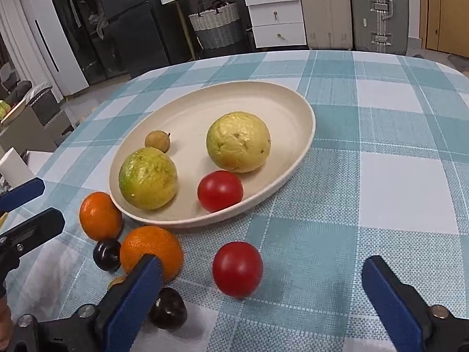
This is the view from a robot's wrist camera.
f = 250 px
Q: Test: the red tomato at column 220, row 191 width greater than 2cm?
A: Yes
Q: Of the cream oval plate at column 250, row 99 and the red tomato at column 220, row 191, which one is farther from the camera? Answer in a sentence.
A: Between the red tomato at column 220, row 191 and the cream oval plate at column 250, row 99, the object deeper in the scene is the cream oval plate.
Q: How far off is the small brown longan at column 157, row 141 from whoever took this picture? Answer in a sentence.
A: The z-distance from the camera to the small brown longan at column 157, row 141 is 9.2in.
